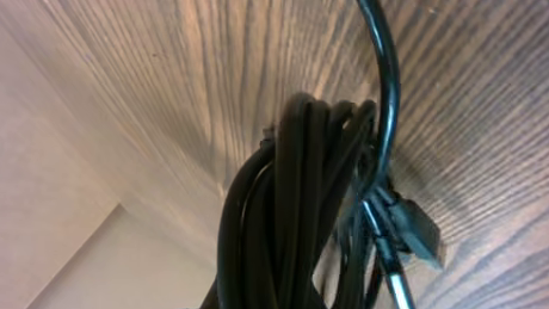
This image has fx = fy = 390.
camera range to the table at (520, 74) (cm): 10.3
farthest of the surface at (192, 249) and the surface at (259, 51): surface at (192, 249)
viewer distance to the surface at (39, 191) (cm): 70.4
depth at the surface at (256, 232) (cm): 7.1
